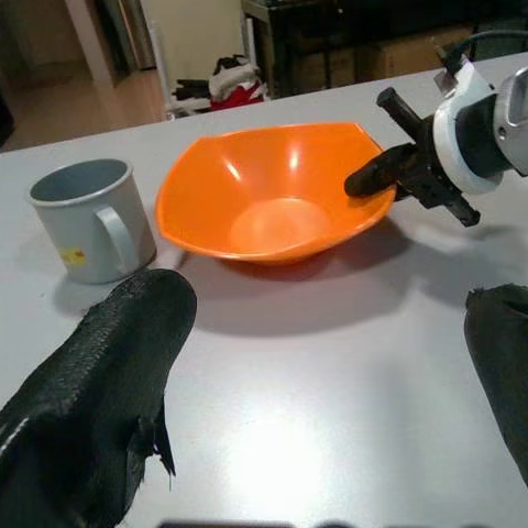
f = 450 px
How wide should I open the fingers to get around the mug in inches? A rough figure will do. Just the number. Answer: 3
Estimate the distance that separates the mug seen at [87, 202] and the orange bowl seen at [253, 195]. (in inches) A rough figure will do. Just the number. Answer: 6
